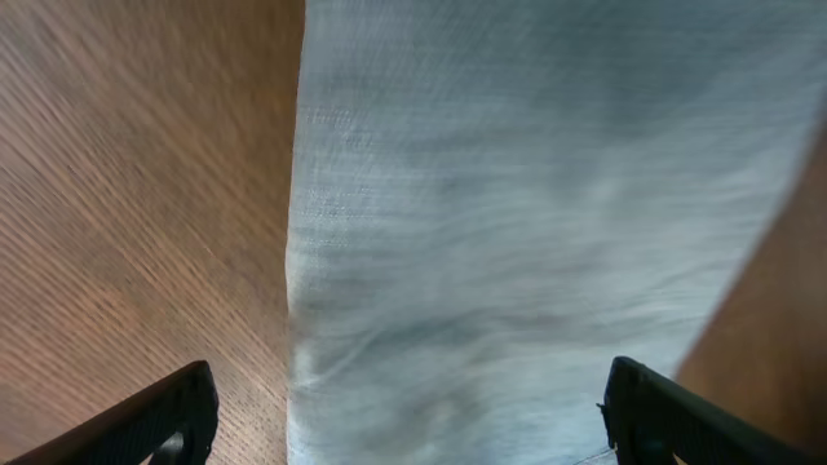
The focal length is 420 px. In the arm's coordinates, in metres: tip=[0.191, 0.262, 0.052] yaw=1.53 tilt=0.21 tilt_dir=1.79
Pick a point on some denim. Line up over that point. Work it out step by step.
Denim: pixel (552, 144)
Spot straight below the gripper: (376, 258)
Offset right in the picture ≈ 0.064 m
Offset up in the picture ≈ 0.040 m
Picture right, in the arm's axes = (cos(yaw), sin(yaw)) = (cos(1.53), sin(1.53)) = (0.041, 0.999)
Picture up, in the arm's axes = (-sin(yaw), cos(yaw)) = (-0.999, 0.041)
Move = offset right × picture right + offset up × picture up = 0.064 × (0.041, 0.999) + 0.040 × (-0.999, 0.041) = (-0.037, 0.066) m
New position = tip + move = (0.191, 0.262) + (-0.037, 0.066) = (0.154, 0.328) m
Length of the move = √((-0.037)² + 0.066²) = 0.076 m
Lined up to begin with (within 0.02 m)? 0.076 ≥ 0.02, so no
